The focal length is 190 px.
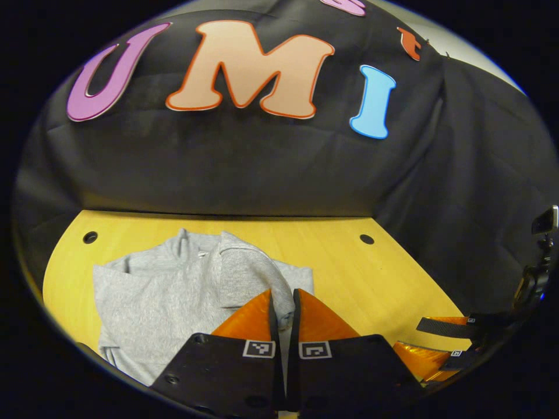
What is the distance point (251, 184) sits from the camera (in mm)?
445

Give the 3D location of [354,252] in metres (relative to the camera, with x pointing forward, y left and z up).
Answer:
(0.479, -0.211, -0.138)

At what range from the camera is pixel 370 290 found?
0.354 metres

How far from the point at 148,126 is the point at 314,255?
1.729ft

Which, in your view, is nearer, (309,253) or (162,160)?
(162,160)

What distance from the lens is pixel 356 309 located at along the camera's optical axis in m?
0.302

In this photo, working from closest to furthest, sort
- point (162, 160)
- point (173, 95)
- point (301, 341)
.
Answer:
point (301, 341) < point (173, 95) < point (162, 160)

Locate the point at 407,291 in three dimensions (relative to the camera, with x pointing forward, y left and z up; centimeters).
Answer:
(35.3, -32.7, -23.9)

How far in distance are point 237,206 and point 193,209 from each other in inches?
4.80

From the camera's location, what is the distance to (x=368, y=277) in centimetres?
39.6

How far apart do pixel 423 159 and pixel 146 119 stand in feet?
2.610

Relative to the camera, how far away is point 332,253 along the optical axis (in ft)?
1.523

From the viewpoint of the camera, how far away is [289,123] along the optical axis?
373 mm

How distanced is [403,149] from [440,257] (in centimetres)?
45.7

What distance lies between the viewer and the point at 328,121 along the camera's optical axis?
38.4 cm

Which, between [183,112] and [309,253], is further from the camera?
[309,253]

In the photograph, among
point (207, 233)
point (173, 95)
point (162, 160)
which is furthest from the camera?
point (207, 233)

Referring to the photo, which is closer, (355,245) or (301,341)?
(301,341)

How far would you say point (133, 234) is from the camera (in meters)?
0.367

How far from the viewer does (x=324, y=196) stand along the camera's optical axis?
1.705ft

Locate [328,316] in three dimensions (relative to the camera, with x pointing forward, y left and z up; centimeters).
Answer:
(9.0, -2.8, -7.2)

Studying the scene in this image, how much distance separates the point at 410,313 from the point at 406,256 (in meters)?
0.249

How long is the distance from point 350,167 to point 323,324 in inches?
18.67
